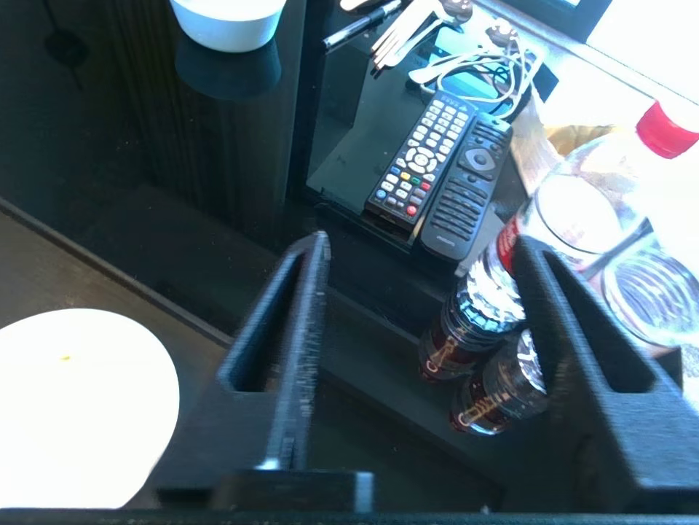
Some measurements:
Q1. What's farther from the viewpoint: point (661, 62) or point (441, 384)?
A1. point (661, 62)

Q2. The bottles seen at (493, 329) — depth, in centimeters? A rough figure will do. Digits only.
A2. 37

Q3. What's the distance from my viewpoint to point (569, 64), in centimeters? A rough figure will do. Digits only.
A3. 144

Q4. Assess if point (624, 89) is at a larger distance from the camera than point (439, 449). Write 1 for yes and 0 for no.
A4. 1

Q5. How far away does point (146, 313) sit from the point where this was shot, in centimeters? A rough figure will do. Digits only.
A5. 33

